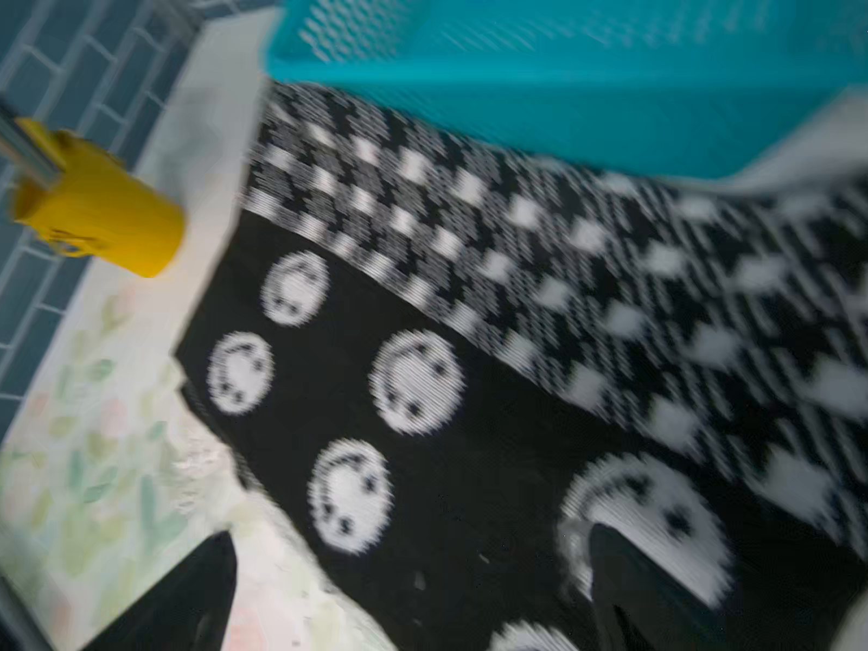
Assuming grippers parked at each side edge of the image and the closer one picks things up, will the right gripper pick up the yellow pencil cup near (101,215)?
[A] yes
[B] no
[B] no
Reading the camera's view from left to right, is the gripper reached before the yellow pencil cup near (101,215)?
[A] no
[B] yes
[A] no
